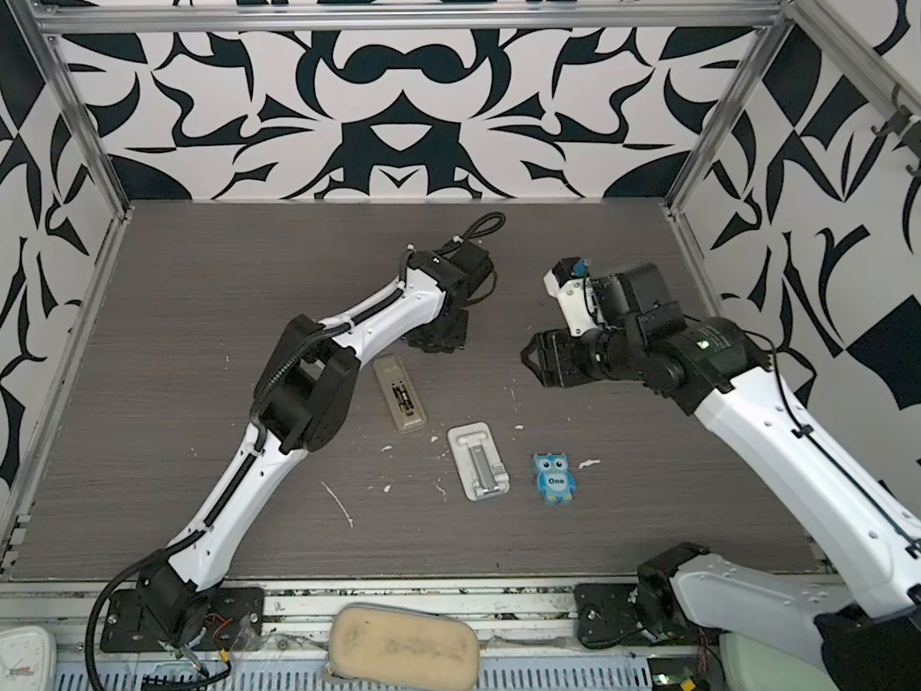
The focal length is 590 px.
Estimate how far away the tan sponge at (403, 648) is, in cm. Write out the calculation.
Actual span ≈ 18.0 cm
Edges: (327, 638), (479, 657)
Apparent span = √((479 − 327)² + (657 − 638)²) = 153 px
Distance from the camera = focal length × actual span / apparent span = 590 × 18.0 / 153 = 69.4 cm
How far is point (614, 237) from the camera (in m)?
1.226
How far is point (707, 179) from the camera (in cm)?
118.2
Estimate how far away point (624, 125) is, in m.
1.141
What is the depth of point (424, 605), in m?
0.769
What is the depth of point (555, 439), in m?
0.902
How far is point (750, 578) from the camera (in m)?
0.577
